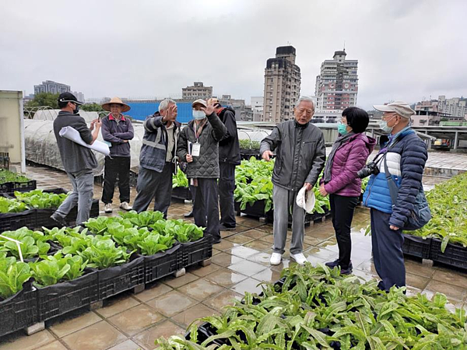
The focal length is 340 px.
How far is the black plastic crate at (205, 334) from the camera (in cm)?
182.9
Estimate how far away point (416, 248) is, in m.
3.887
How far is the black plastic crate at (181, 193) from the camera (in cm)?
632.0
